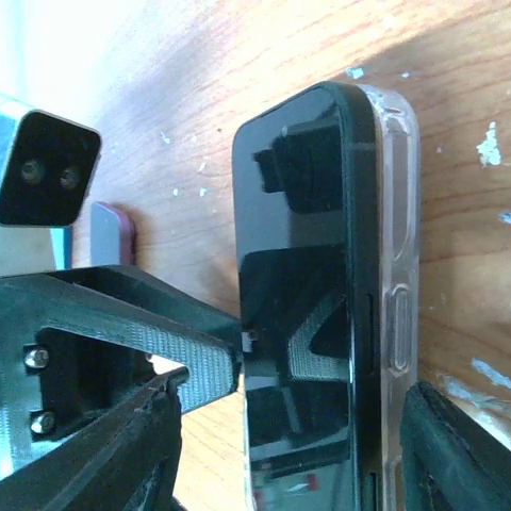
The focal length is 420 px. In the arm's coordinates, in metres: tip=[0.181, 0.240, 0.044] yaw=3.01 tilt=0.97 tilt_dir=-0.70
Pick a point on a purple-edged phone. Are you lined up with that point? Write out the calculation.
Purple-edged phone: at (113, 231)
Where the gripper would land if lowered vertically: (321, 387)
Offset right in the image ≈ -0.205 m
Offset up in the image ≈ 0.045 m
Image right, in the arm's axes = (cos(yaw), sin(yaw)) = (cos(3.01), sin(3.01)) = (-0.991, 0.131)
Image up, in the arm's axes = (-sin(yaw), cos(yaw)) = (-0.131, -0.991)
Move = offset right × image right + offset up × image up = -0.205 × (-0.991, 0.131) + 0.045 × (-0.131, -0.991) = (0.197, -0.071) m
Target = tip + move = (0.181, 0.240) + (0.197, -0.071) = (0.378, 0.169) m
Distance to move = √(0.197² + (-0.071)²) = 0.209 m
Lined up (within 0.02 m)? 0.209 ≥ 0.02, so no
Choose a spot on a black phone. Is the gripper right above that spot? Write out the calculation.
Black phone: at (305, 157)
Where the gripper would land if lowered vertically: (321, 387)
Offset right in the image ≈ -0.001 m
Offset up in the image ≈ 0.055 m
Image right, in the arm's axes = (cos(yaw), sin(yaw)) = (cos(3.01), sin(3.01)) = (-0.991, 0.131)
Image up, in the arm's axes = (-sin(yaw), cos(yaw)) = (-0.131, -0.991)
Move = offset right × image right + offset up × image up = -0.001 × (-0.991, 0.131) + 0.055 × (-0.131, -0.991) = (-0.006, -0.055) m
Target = tip + move = (0.181, 0.240) + (-0.006, -0.055) = (0.175, 0.185) m
Distance to move = √((-0.006)² + (-0.055)²) = 0.055 m
Lined up (within 0.02 m)? 0.055 ≥ 0.02, so no
